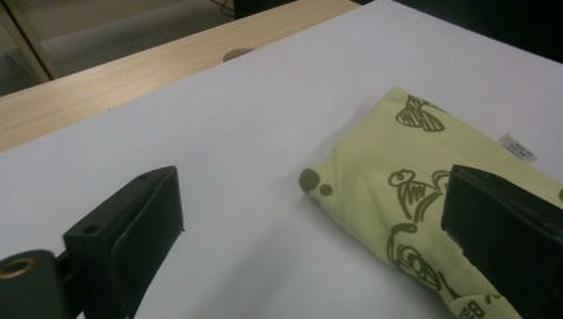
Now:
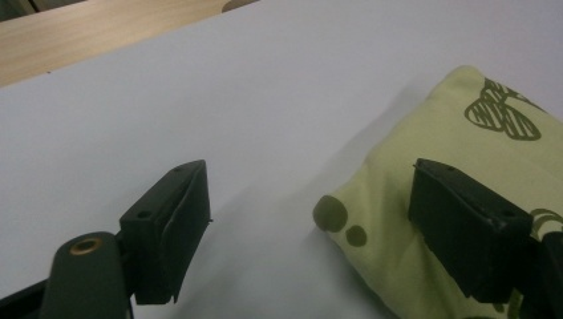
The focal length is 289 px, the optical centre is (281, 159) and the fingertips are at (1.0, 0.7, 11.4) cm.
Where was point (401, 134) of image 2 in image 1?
[353, 133]
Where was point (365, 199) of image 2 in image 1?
[331, 170]
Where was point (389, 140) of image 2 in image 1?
[345, 136]
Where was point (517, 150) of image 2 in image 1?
[429, 138]
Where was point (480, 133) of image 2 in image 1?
[405, 129]
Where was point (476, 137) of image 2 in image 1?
[403, 132]
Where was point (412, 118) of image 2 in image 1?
[360, 123]
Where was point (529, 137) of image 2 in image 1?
[437, 129]
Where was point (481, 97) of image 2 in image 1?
[406, 107]
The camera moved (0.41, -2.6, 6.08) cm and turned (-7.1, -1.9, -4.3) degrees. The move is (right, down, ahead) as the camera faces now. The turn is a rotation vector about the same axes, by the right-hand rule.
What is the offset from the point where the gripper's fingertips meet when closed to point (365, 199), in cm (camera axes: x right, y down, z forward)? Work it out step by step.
Same point in image 1: (331, 170)
Lens distortion: small
With the camera's turn undone = (331, 170) rotated by (7.1, 1.9, 4.3) degrees = (341, 138)
Disparity in y = 138 − 199 = -61 px
Pixels from centre = 138 − 159 = -21 px
Depth = (focal length × move down − pixels from centre × move ahead) / disparity = (289 × (-2.6) − (-21) × 6.08) / (-61) = (-751.4 − (-127.68)) / (-61) = -623.72 / (-61) = 10.2 cm
Right of the camera = (x − centre x) × depth / focal length = (365 − 281) × 10.2 / 289 = 3.0 cm
Down from the camera = (y − centre y) × depth / focal length = (199 − 159) × 10.2 / 289 = 1.4 cm
Offset = (right, down, depth) − fingertips = (3.0, 1.4, 10.2) − (1.0, 0.7, 11.4) = (2.0, 0.7, -1.2) cm
Between the fingers? maybe
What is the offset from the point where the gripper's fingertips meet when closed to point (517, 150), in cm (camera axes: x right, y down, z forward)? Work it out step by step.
Same point in image 1: (429, 138)
Lens distortion: small
With the camera's turn undone = (429, 138) rotated by (7.1, 1.9, 4.3) degrees = (446, 113)
Disparity in x = 446 − 517 = -71 px
Pixels from centre = 446 − 281 = 165 px
Depth = (focal length × move right − pixels from centre × move ahead) / disparity = (289 × 0.41 − 165 × 6.08) / (-71) = (118.49 − 1003.2) / (-71) = -884.71 / (-71) = 12.5 cm
Right of the camera = (x − centre x) × depth / focal length = (517 − 281) × 12.5 / 289 = 10.2 cm
Down from the camera = (y − centre y) × depth / focal length = (150 − 159) × 12.5 / 289 = -0.4 cm
Offset = (right, down, depth) − fingertips = (10.2, -0.4, 12.5) − (1.0, 0.7, 11.4) = (9.2, -1.1, 1.1) cm
Between the fingers? no
